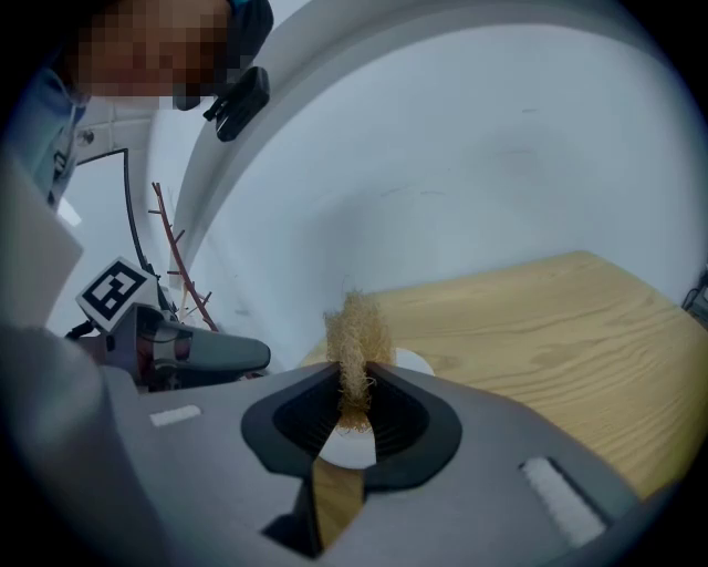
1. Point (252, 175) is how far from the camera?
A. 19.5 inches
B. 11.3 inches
A
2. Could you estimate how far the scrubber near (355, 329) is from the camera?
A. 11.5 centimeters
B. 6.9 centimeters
A
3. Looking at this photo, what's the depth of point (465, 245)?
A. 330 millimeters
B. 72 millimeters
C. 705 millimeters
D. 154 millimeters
A
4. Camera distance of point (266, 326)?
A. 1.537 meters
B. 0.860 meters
B
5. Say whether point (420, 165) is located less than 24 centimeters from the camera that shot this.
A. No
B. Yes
A
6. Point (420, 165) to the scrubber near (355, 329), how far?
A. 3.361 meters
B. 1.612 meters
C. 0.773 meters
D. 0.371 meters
D
